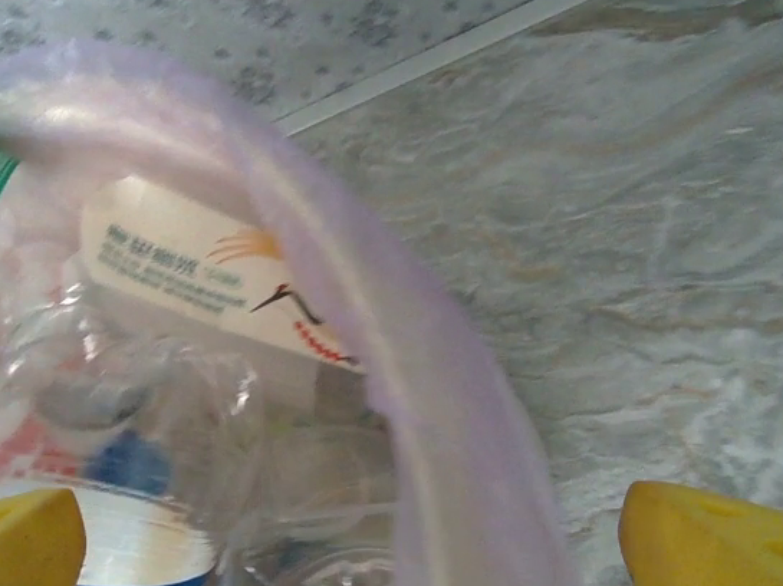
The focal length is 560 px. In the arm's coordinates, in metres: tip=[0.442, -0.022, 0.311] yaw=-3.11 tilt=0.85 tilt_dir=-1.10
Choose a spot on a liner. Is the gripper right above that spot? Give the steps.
Liner: at (381, 372)
Going straight down, the gripper lands at: (558, 483)
Gap right in the image ~ 0.009 m, after correcting for the viewing angle (in raw pixels, the point is left of the landing spot)
Gap up in the image ~ 0.023 m
Image right, in the arm's axes = (cos(yaw), sin(yaw)) = (cos(-3.11), sin(-3.11)) = (-1.000, -0.032)
Image up, in the arm's axes = (-sin(yaw), cos(yaw)) = (0.032, -1.000)
Move = gap right * image right + gap up * image up = 0.009 * (-1.000, -0.032) + 0.023 * (0.032, -1.000) = (-0.008, -0.023) m
New position = tip + move = (0.442, -0.022) + (-0.008, -0.023) = (0.434, -0.045) m
Length of the move = sqrt((-0.008)**2 + (-0.023)**2) = 0.024 m
Lined up (within 0.02 m)? 0.024 >= 0.02, so no
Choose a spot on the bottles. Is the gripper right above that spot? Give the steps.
Bottles: at (194, 263)
Going straight down, the gripper lands at: (558, 483)
Gap right in the image ~ -0.075 m
Gap up in the image ~ 0.073 m
Image right, in the arm's axes = (cos(yaw), sin(yaw)) = (cos(-3.11), sin(-3.11)) = (-1.000, -0.032)
Image up, in the arm's axes = (-sin(yaw), cos(yaw)) = (0.032, -1.000)
Move = gap right * image right + gap up * image up = -0.075 * (-1.000, -0.032) + 0.073 * (0.032, -1.000) = (0.077, -0.071) m
New position = tip + move = (0.442, -0.022) + (0.077, -0.071) = (0.519, -0.093) m
Length of the move = sqrt(0.077**2 + (-0.071)**2) = 0.105 m
Lined up (within 0.02 m)? 0.105 >= 0.02, so no
